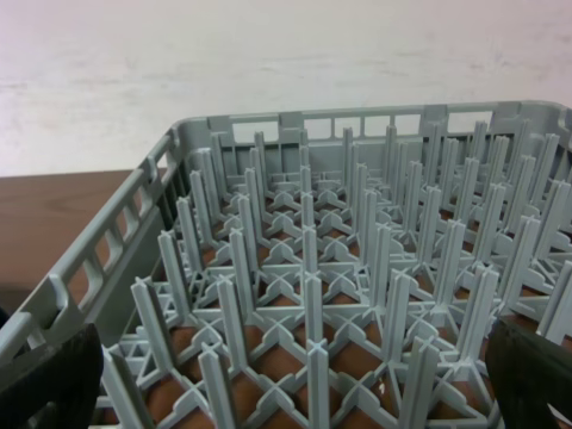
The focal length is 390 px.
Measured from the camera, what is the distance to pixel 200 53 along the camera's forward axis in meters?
0.542

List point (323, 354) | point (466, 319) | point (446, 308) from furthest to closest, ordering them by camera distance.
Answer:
point (446, 308)
point (466, 319)
point (323, 354)

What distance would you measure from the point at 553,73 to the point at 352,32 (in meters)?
0.307

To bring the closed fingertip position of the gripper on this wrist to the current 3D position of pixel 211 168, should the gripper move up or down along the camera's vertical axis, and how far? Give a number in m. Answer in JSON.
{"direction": "up", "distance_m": 0.089}

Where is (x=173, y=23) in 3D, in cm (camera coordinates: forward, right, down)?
(52.3, -15.3, -26.0)

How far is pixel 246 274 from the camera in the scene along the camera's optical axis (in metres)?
0.302

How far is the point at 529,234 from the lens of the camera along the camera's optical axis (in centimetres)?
28.7

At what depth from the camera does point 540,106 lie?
0.486m

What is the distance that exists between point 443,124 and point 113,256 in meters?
0.416

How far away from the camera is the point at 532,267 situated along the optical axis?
13.37 inches

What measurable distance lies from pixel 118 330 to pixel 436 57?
1.733ft

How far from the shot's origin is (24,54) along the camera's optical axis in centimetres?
54.1

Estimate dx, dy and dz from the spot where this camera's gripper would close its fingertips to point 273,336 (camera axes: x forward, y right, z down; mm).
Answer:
(196, -10, 57)

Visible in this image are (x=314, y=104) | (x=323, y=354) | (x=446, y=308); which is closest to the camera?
(x=323, y=354)

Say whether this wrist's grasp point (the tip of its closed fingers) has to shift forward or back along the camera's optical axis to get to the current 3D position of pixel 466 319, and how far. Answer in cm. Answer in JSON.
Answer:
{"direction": "forward", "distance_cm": 15.8}

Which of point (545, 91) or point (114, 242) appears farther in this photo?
point (545, 91)

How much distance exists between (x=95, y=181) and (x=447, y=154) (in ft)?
1.651

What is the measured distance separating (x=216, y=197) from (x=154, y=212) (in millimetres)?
83

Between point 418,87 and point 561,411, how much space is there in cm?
56.7

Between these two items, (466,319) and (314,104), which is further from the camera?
(314,104)

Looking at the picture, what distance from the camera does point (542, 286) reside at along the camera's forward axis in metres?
0.317

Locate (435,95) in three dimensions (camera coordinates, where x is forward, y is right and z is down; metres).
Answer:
(0.574, 0.224, -0.178)

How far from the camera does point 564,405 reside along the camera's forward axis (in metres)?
0.067

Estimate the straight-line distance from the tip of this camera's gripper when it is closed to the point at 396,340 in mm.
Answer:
181

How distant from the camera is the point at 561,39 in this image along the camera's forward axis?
0.535 meters

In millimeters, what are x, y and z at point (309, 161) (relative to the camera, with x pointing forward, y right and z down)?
(515, 31, -71)

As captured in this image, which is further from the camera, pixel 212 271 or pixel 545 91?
pixel 545 91
